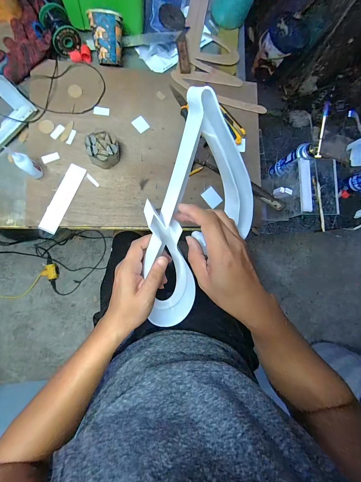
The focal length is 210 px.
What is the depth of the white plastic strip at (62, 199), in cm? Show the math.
Edge pixels: (79, 166), (45, 231)
Actual span ≈ 17.9 cm
Span in pixels = √((79 − 45)² + (231 − 166)²) = 73 px
Depth = focal length × actual span ÷ span in pixels = 210 × 17.9 ÷ 73 = 51.5 cm
